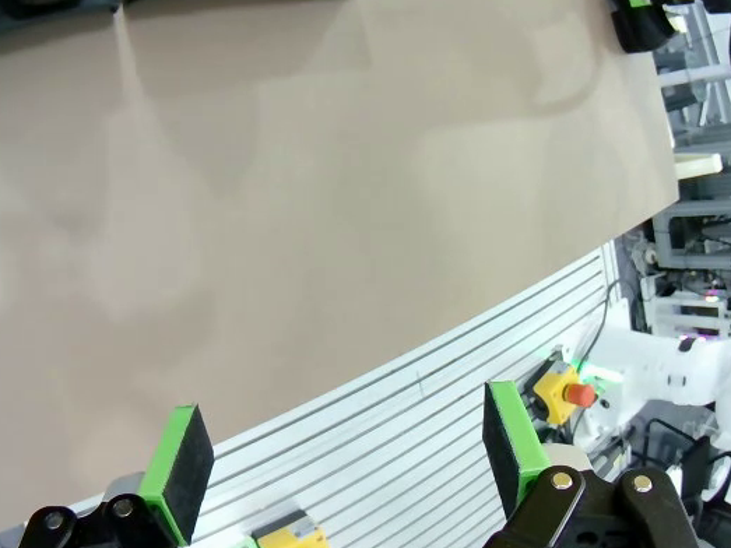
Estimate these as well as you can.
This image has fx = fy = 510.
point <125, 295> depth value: 35.0 centimeters
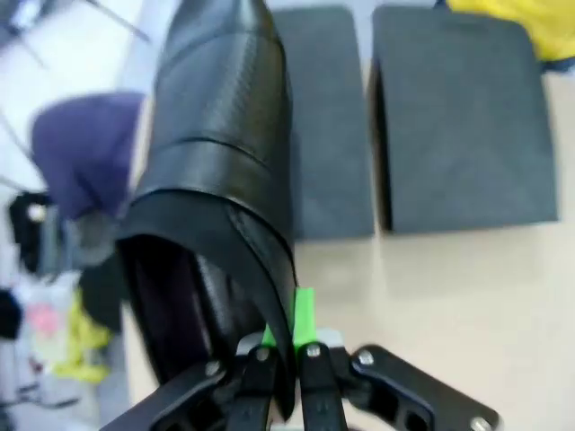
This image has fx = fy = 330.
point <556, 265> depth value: 32.7 centimeters
